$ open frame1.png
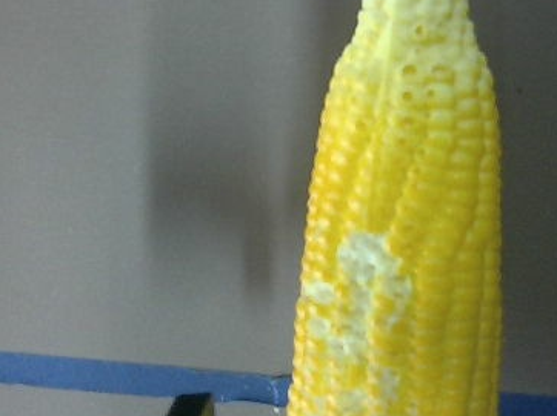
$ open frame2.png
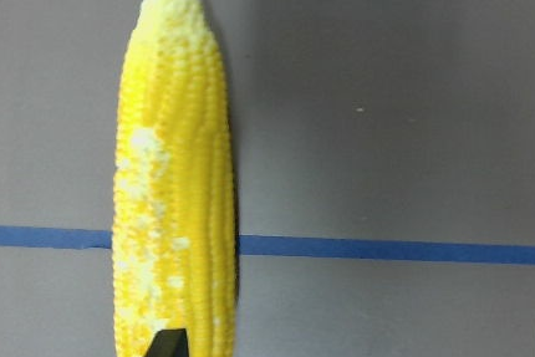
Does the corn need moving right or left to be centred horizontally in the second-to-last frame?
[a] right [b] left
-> b
